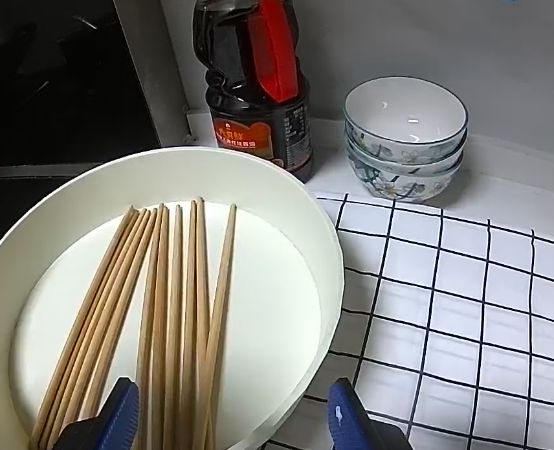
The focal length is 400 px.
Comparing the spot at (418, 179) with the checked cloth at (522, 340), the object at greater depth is the spot at (418, 179).
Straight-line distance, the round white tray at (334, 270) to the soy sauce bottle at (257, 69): 20.0 cm.
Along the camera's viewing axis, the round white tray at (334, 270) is 24.7 cm out.
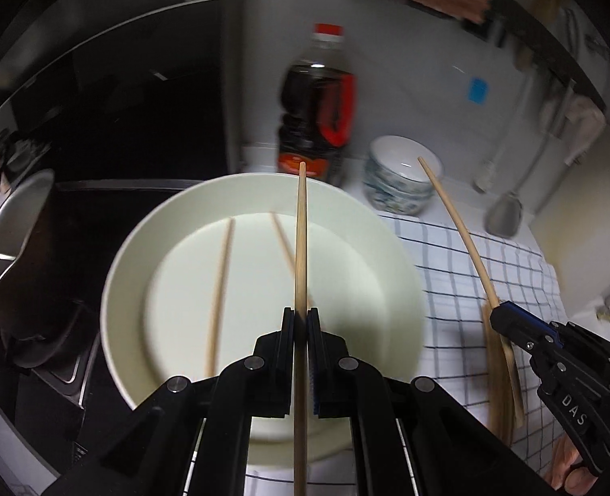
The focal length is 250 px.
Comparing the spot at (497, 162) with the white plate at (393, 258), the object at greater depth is the spot at (497, 162).
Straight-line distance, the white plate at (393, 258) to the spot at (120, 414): 34.2 cm.
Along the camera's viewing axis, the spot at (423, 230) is 35.0 cm out.
